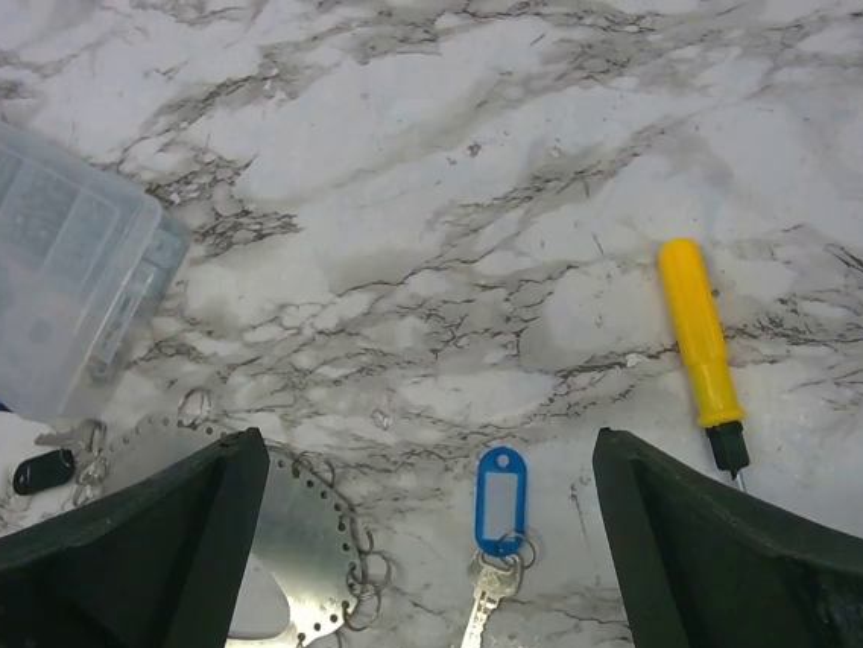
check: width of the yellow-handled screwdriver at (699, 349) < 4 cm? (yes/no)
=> yes
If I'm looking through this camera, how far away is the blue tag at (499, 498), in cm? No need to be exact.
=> 27
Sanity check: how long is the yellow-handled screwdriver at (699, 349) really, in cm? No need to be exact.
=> 10
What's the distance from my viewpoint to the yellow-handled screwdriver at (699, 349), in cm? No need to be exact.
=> 24
